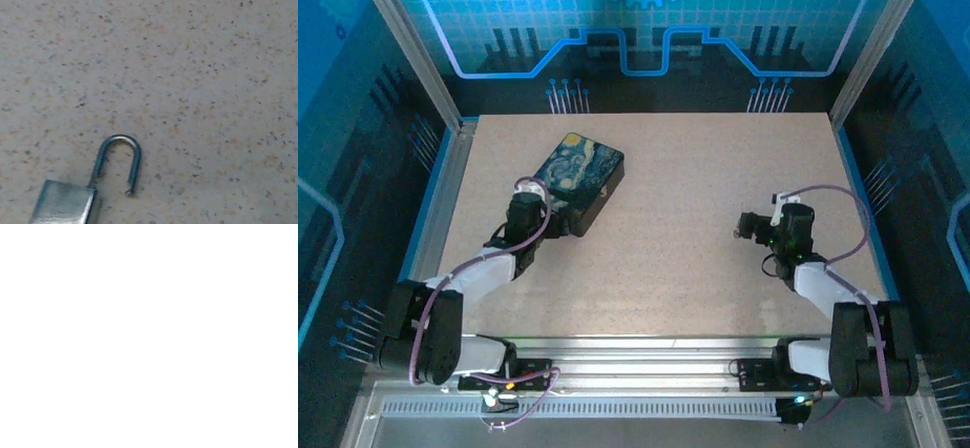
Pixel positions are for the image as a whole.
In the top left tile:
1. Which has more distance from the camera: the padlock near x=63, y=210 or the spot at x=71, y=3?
spot at x=71, y=3
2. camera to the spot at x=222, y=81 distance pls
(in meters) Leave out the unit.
0.207
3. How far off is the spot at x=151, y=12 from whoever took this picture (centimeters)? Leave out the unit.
23.8
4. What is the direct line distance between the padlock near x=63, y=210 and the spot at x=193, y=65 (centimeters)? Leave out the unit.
11.8
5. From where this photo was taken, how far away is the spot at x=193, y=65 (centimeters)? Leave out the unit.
21.4
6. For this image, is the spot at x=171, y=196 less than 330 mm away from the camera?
Yes.
